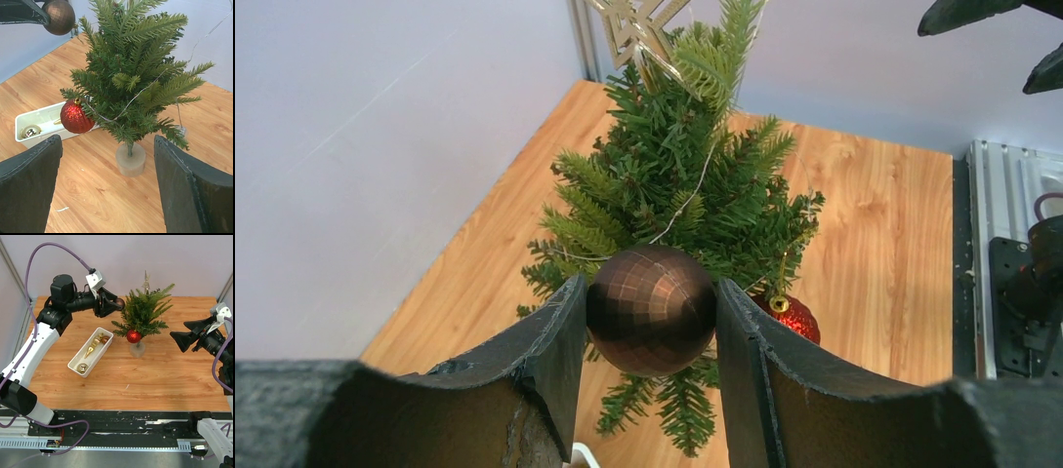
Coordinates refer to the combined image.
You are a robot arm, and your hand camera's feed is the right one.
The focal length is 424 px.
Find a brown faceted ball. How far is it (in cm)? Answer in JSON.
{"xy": [651, 309], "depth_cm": 13.3}
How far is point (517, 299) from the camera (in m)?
0.58
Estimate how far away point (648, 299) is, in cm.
13.4
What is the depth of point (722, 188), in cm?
23.6
